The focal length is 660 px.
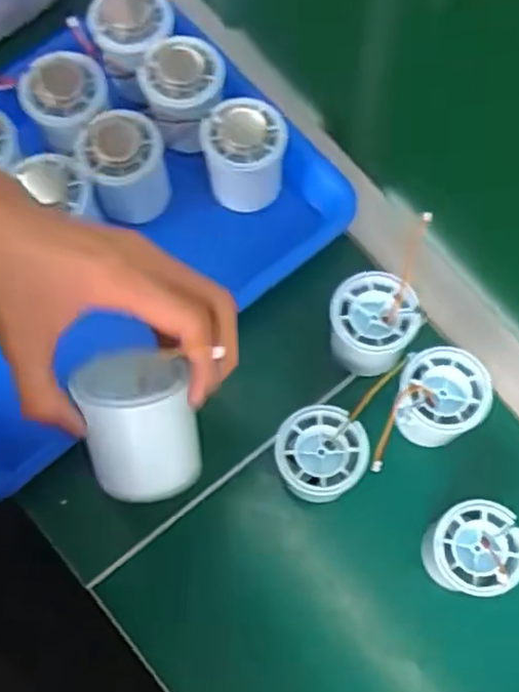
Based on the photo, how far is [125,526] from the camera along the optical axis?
0.434 metres

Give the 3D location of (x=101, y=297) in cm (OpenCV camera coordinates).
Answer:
(-6.5, -1.5, 28.9)

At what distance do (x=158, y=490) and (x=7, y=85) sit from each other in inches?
13.51

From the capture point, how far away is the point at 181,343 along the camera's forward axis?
0.972 feet

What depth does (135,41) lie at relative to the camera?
0.502 meters

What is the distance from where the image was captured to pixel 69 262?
0.937 feet

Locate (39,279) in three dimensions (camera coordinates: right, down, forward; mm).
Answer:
(-91, -23, 291)

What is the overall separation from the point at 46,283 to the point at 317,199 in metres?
0.257

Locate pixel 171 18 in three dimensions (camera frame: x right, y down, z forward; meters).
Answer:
(-0.058, -0.218, 0.513)

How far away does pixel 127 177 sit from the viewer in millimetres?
467

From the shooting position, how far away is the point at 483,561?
377 mm

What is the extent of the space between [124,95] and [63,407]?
1.014 feet

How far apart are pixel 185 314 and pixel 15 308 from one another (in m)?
0.071

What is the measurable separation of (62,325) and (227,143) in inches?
8.87

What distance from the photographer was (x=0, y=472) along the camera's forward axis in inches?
17.29

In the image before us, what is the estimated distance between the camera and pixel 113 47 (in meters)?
0.502

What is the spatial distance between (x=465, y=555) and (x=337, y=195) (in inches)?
10.36

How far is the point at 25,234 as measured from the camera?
0.960 ft
